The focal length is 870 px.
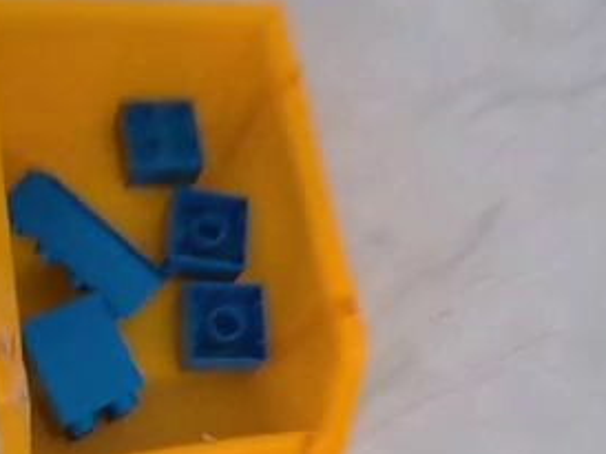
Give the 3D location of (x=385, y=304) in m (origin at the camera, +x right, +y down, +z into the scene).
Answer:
(0.037, 0.035, 0.390)

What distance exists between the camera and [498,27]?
0.480 meters

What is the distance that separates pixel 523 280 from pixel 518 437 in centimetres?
7.7

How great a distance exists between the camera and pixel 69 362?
296 mm

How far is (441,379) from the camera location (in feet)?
1.262

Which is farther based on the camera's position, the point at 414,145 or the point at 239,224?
the point at 414,145

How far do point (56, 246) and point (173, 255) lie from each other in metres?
0.045

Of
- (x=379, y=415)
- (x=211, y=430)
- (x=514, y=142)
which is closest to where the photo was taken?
(x=211, y=430)

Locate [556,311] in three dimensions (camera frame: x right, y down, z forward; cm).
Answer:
(12.2, 4.1, 42.1)

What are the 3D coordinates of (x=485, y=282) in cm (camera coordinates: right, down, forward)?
(8.6, 2.6, 41.3)

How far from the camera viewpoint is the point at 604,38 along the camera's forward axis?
1.662 feet

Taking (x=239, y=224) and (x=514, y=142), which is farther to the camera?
(x=514, y=142)

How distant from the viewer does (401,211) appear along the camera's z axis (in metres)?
0.412

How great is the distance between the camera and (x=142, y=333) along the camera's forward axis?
1.124 ft

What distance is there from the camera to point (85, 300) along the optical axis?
0.306m

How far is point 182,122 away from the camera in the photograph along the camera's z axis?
36.1 centimetres

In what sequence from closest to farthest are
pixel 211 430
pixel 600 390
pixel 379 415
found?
pixel 211 430 < pixel 379 415 < pixel 600 390

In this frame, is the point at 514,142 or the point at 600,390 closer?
the point at 600,390

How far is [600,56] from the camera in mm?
499

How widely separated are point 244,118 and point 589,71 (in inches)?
9.14

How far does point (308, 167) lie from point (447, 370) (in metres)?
0.131

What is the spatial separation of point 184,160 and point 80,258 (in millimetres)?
67

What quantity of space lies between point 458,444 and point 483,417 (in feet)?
0.060
